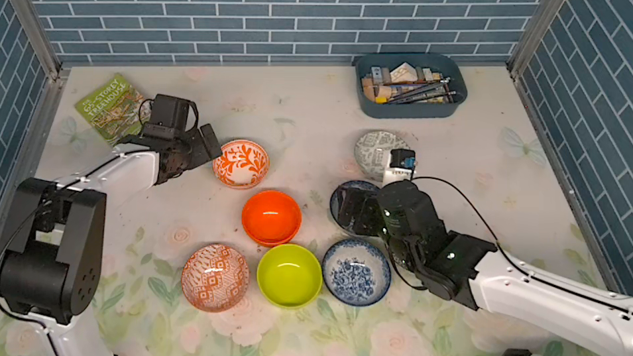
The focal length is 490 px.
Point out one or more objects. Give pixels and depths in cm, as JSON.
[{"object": "orange geometric patterned bowl", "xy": [215, 278], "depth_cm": 87.9}, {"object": "lime green bowl", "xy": [289, 275], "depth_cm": 88.4}, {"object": "teal plastic bin", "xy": [392, 85], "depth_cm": 116.3}, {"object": "plain orange bowl", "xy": [271, 218], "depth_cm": 93.1}]
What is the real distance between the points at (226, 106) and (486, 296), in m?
0.714
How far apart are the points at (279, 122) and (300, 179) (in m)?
0.161
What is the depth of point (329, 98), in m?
1.175
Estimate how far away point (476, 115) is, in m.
1.145
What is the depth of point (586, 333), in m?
0.484
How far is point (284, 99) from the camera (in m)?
1.169
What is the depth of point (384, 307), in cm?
85.9
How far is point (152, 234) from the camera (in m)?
0.938
